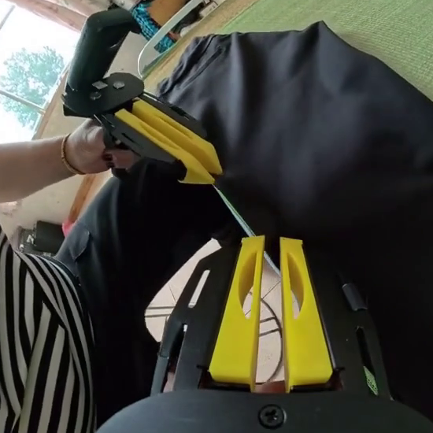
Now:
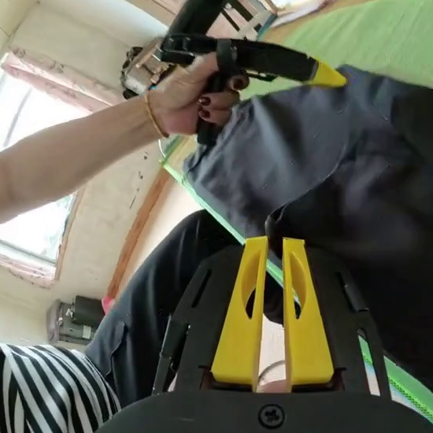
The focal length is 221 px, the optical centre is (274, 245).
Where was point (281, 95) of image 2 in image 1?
[258, 37]
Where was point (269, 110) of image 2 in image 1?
[243, 49]
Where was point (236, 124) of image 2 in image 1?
[211, 57]
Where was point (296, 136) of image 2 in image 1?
[261, 81]
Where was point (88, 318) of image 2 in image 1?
[48, 244]
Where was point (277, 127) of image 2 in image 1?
[246, 69]
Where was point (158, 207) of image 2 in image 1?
hidden
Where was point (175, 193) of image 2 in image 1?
hidden
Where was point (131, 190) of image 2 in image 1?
hidden
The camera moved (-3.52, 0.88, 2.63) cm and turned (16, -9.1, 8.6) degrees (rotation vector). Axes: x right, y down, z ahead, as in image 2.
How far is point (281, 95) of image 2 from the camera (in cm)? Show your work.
Match in image 1: (258, 37)
Lens distortion: too large to triangulate
Depth ≈ 38.2 cm
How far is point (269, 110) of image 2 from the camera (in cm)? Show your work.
Match in image 1: (243, 49)
Lens distortion: too large to triangulate
Depth ≈ 38.4 cm
